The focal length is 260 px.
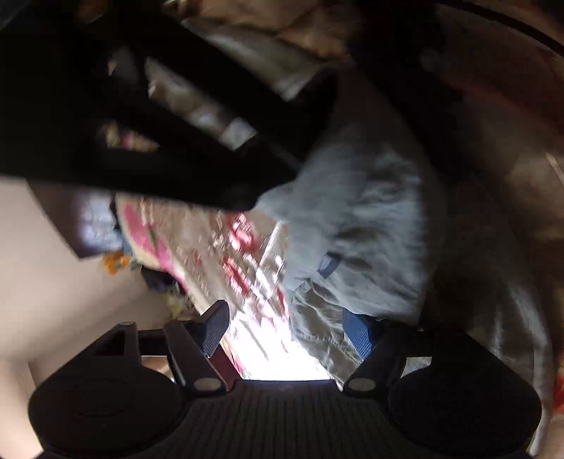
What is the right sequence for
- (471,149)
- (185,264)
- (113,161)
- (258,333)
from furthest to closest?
(185,264), (258,333), (471,149), (113,161)

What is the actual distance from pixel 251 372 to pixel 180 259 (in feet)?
1.61

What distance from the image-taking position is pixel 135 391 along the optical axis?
51 mm

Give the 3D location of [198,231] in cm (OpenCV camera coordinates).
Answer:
(-17.4, -2.9, 51.7)

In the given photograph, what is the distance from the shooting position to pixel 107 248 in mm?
1423

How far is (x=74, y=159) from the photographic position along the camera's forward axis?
0.03 metres

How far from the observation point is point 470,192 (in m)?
0.08

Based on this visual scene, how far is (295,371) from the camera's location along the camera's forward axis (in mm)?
428

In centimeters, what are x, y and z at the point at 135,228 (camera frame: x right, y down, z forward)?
(-63.4, -7.5, 99.5)

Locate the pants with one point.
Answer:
[359, 226]

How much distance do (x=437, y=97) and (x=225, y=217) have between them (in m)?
0.31

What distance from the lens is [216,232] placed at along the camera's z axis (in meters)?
0.43

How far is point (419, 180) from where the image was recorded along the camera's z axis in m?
0.07

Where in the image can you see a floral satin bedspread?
(239, 254)

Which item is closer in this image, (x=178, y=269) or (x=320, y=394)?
(x=320, y=394)

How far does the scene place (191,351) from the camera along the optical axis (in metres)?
0.08

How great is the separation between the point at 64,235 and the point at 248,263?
1.44 m

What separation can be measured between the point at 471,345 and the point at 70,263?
2.06 m

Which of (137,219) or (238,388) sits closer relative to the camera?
(238,388)
